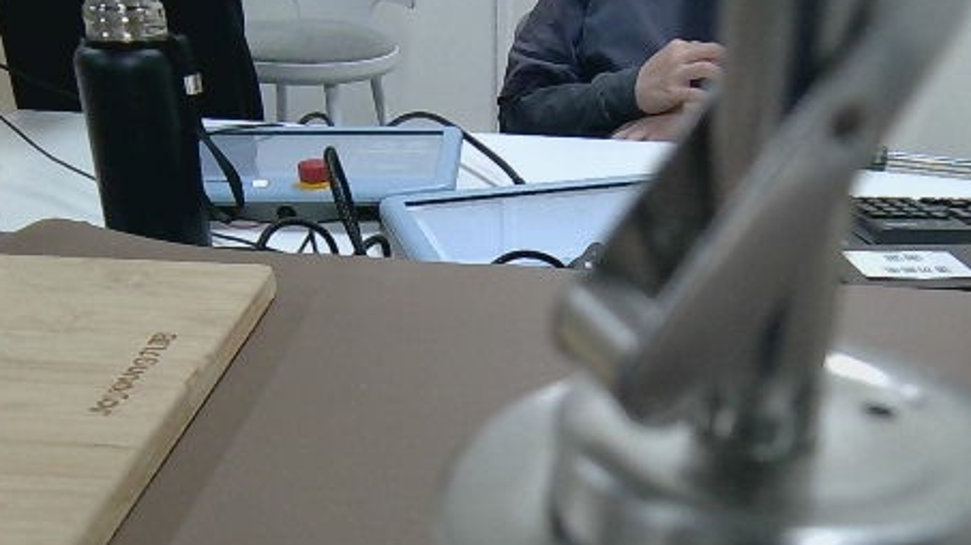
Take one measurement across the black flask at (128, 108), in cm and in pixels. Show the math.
Actual span ≈ 7.3 cm
Opposite edges: (82, 111), (196, 104)
Span in the image = √((196 − 82)² + (111 − 104)²) = 114 px
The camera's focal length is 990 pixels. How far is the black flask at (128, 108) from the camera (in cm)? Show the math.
Distance from the camera = focal length × actual span / span in the image = 990 × 7.3 / 114 = 63.4 cm
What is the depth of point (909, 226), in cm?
86.3
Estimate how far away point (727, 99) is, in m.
0.14
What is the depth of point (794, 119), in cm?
13.4
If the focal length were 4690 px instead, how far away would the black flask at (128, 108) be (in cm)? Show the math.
Distance from the camera = focal length × actual span / span in the image = 4690 × 7.3 / 114 = 300.3 cm
